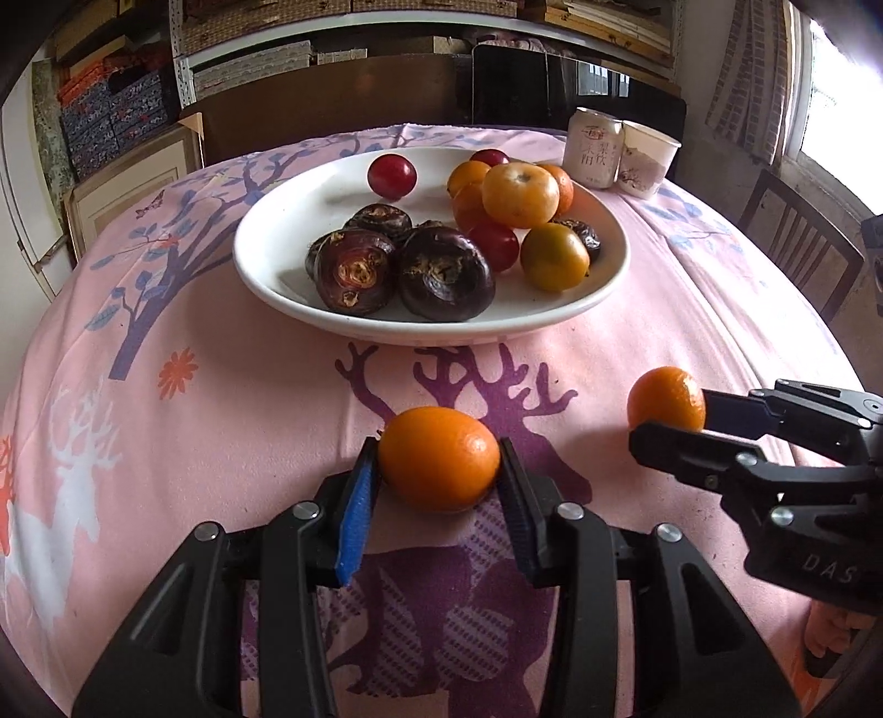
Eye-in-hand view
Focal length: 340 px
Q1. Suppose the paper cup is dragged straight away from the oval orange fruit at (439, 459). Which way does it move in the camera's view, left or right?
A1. right

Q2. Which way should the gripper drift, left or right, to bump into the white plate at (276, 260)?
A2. left

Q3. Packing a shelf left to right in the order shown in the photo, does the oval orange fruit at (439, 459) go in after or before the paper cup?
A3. before

